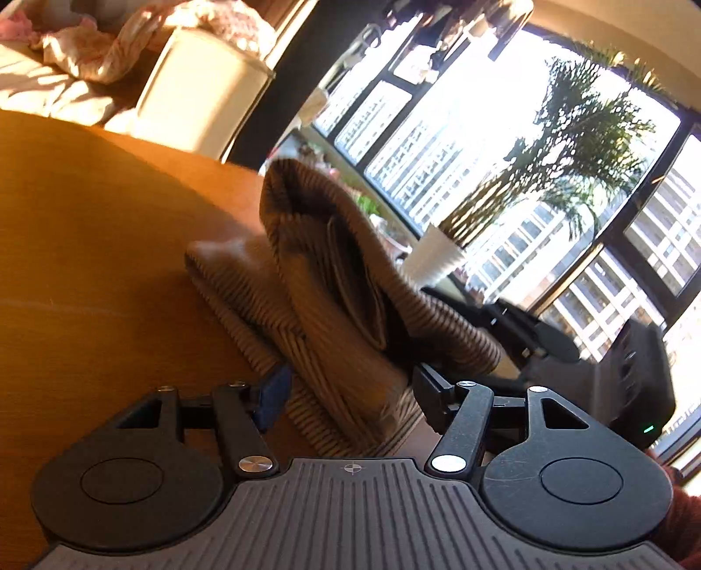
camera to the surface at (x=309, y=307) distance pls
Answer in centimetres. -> ~17.4 cm
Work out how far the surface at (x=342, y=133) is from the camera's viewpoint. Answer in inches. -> ~129.3 in
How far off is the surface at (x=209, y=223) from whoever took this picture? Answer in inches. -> ~10.7 in
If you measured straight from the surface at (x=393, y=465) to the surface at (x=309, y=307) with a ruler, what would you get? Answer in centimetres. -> ~12.1 cm
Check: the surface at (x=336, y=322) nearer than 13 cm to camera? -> no
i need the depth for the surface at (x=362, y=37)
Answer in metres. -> ~1.293 m
